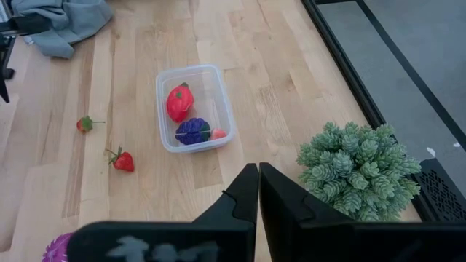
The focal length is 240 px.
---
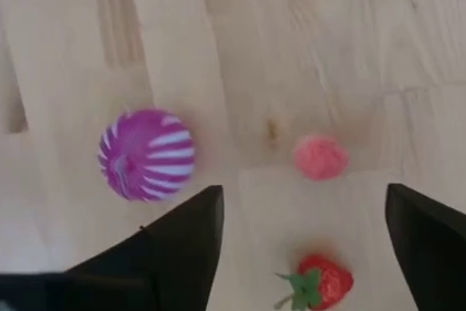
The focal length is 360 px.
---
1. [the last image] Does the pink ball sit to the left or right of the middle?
right
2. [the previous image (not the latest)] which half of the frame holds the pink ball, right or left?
left
